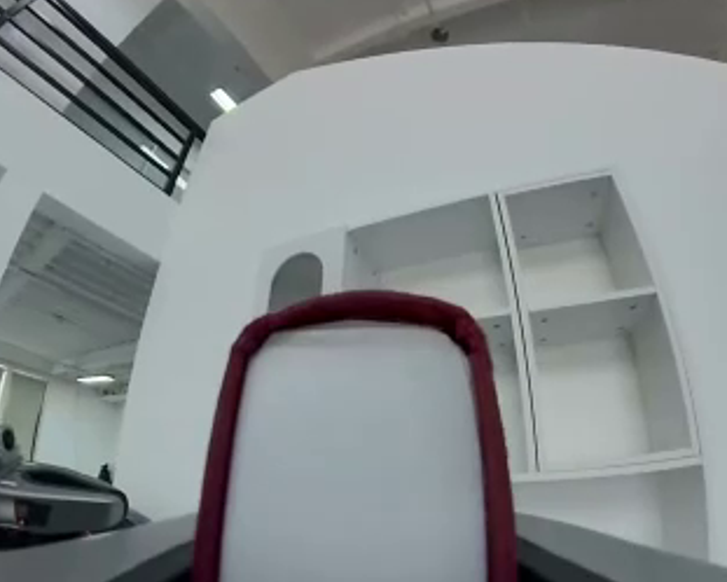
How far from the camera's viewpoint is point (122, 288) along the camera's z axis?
6.803 ft

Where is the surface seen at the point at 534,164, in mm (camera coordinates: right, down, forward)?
(563, -430, 1094)

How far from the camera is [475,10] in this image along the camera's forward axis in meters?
3.293

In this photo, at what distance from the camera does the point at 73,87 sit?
65.84 inches

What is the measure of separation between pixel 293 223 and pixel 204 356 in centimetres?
64.4

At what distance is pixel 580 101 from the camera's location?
115.4cm

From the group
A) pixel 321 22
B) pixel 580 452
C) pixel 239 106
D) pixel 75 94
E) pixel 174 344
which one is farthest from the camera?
pixel 321 22

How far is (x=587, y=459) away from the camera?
667 mm

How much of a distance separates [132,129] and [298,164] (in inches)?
52.01

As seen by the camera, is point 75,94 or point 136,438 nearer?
point 136,438

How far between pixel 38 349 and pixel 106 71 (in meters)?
3.486

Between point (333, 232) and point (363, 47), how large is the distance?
3597mm

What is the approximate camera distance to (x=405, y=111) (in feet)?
4.965

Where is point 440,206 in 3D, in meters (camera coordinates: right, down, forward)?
(0.192, -0.213, 0.871)

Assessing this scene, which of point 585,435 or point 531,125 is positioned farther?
point 531,125

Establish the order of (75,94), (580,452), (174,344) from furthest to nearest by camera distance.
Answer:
(75,94)
(174,344)
(580,452)

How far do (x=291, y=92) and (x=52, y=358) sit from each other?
4324 millimetres

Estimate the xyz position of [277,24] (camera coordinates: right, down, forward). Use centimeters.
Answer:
(-87.7, -275.9, 319.4)

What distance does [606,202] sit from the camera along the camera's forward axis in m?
0.773

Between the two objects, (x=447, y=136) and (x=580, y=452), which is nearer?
(x=580, y=452)

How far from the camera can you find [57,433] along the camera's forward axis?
12.097 ft

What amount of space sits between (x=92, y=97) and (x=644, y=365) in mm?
2940

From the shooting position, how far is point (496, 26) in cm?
327.0
